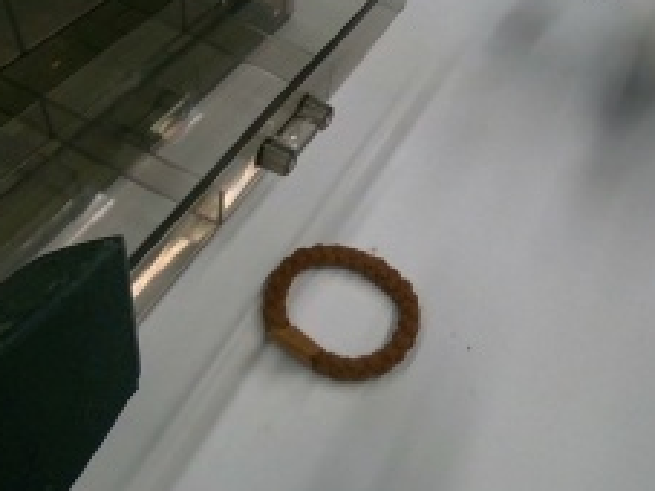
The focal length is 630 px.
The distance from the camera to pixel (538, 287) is 24.2 cm.
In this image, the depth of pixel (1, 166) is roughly 19.8 cm.
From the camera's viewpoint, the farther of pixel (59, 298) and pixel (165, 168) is pixel (165, 168).
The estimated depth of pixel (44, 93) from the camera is 20.0 cm.
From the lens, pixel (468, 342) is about 22.6 cm away.
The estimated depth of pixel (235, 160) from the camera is 18.7 cm.
